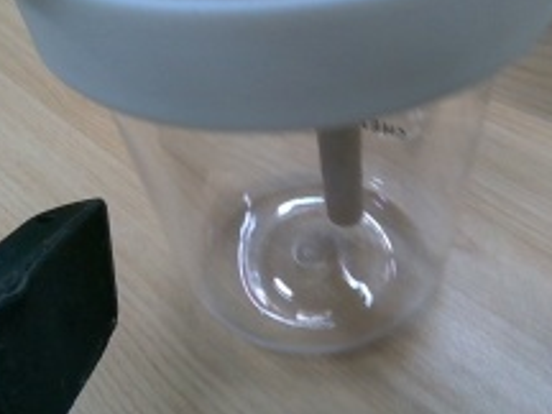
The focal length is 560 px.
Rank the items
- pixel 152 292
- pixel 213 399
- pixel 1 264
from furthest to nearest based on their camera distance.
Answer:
pixel 152 292
pixel 213 399
pixel 1 264

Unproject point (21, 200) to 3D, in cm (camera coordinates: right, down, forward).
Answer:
(-8.4, -0.2, 18.7)

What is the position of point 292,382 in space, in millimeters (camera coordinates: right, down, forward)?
(4, 44, 138)

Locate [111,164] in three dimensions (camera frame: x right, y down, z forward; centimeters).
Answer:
(-5.6, -1.4, 19.3)

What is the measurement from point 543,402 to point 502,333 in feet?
0.06

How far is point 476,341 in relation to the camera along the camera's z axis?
139mm

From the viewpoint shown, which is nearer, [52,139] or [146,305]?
[146,305]

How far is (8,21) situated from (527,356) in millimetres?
253

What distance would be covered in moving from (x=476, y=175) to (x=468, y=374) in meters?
0.07

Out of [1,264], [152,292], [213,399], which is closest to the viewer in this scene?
[1,264]

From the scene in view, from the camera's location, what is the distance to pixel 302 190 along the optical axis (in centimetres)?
17.7

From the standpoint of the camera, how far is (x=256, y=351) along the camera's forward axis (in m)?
0.14

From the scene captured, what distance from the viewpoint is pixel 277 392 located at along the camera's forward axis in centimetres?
13.7

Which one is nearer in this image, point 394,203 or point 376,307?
point 376,307

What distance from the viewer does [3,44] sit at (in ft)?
0.81

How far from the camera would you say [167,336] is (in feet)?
0.49

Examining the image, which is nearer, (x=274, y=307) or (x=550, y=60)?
(x=274, y=307)

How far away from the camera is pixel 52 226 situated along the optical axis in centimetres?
8.6

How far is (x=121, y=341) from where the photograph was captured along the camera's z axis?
150 mm

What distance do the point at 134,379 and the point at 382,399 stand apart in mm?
63

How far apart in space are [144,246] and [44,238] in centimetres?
8.9

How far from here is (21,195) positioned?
0.619 ft
